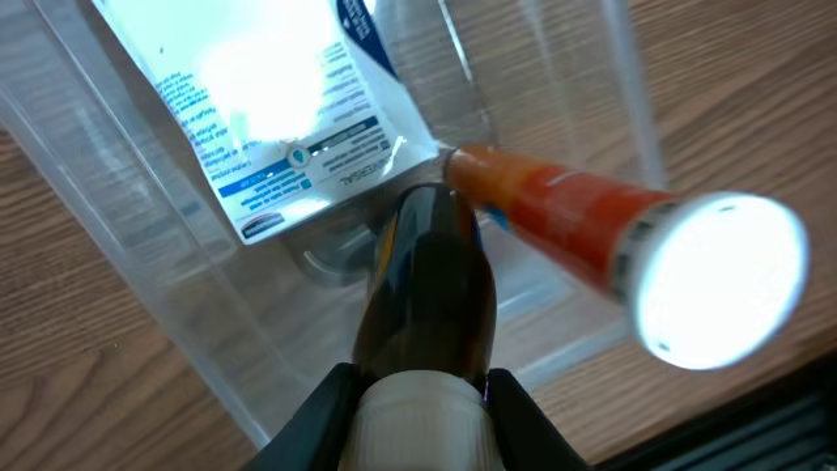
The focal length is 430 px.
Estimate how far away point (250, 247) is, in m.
0.201
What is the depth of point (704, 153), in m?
0.225
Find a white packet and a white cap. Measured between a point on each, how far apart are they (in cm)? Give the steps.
White packet: at (268, 71), depth ≈ 13.7 cm
White cap: at (423, 429), depth ≈ 6.7 cm
Gap in the image plane ≈ 9.8 cm
Depth gap = 13.7 - 6.7 = 7.0 cm
Straight-line distance = sqrt(gap in the image plane^2 + depth gap^2) = sqrt(9.8^2 + 7.0^2) = 12.0 cm
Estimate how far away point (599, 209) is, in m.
0.094
